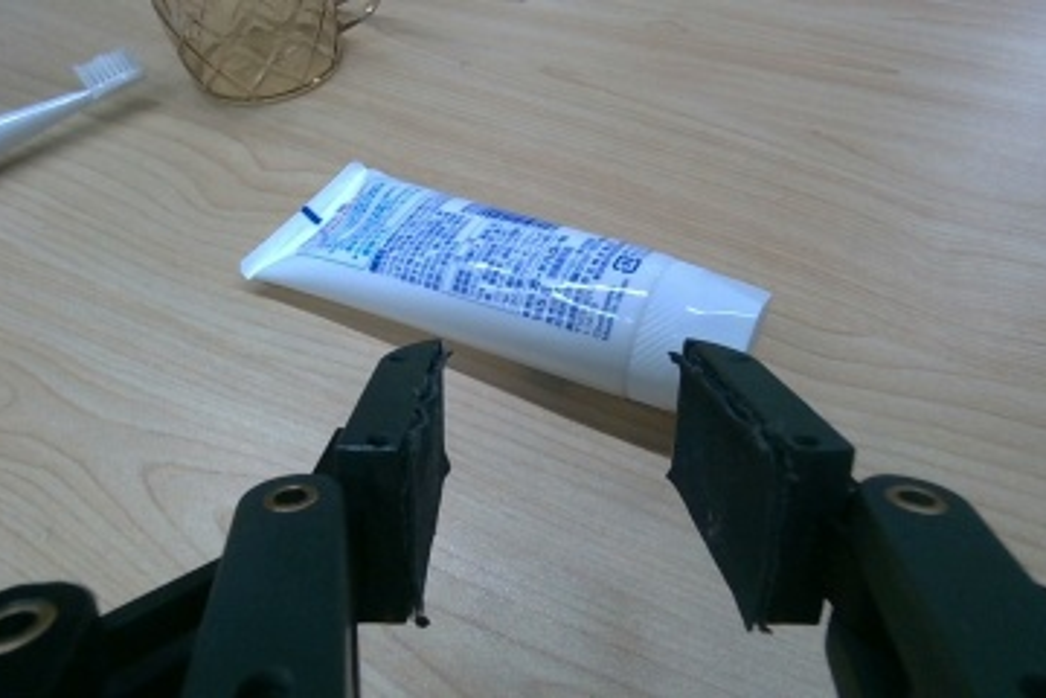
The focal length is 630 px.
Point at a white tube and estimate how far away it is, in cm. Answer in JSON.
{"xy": [556, 298], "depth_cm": 16.0}
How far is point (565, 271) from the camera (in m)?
0.16
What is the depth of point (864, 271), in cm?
20.3
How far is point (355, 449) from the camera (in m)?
0.07
